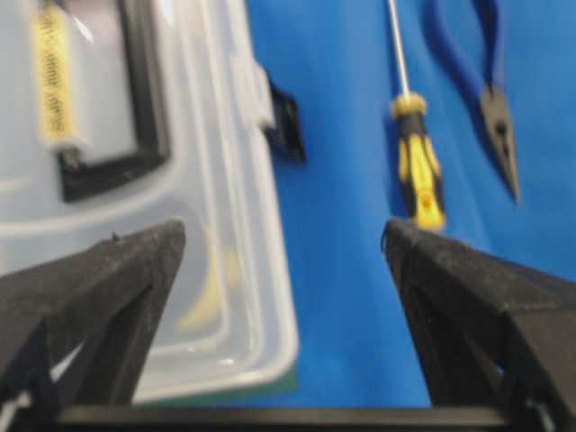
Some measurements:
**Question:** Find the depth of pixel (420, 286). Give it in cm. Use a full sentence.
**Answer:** The camera is separated from pixel (420, 286) by 13.5 cm.

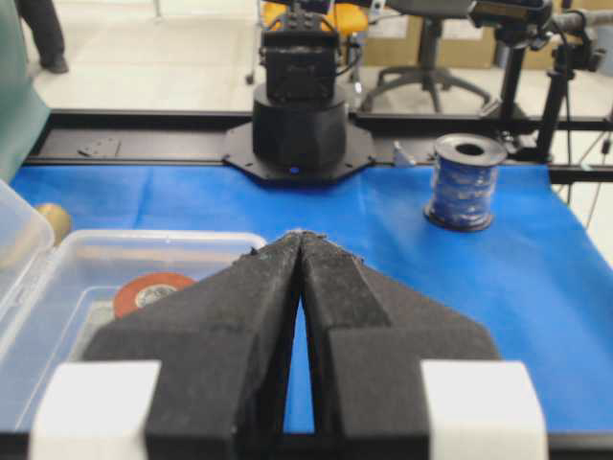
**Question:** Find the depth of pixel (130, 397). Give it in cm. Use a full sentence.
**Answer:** The camera is separated from pixel (130, 397) by 7.6 cm.

